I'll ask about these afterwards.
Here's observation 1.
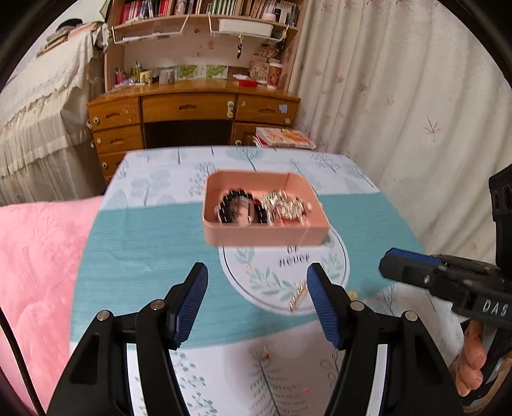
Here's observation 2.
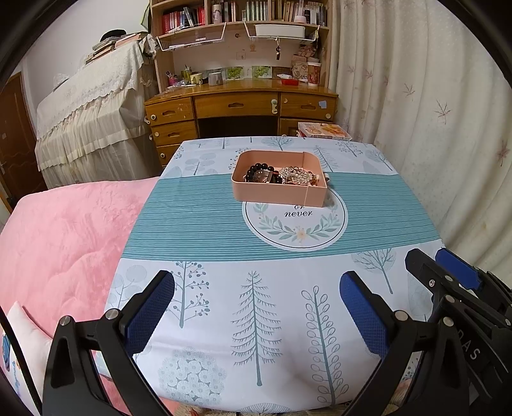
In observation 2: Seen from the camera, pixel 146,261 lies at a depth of 11.6 in.
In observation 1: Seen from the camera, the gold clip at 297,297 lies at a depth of 9.3 in.
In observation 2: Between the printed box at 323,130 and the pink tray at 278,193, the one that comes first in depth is the pink tray.
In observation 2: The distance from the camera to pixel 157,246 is 12.5 in.
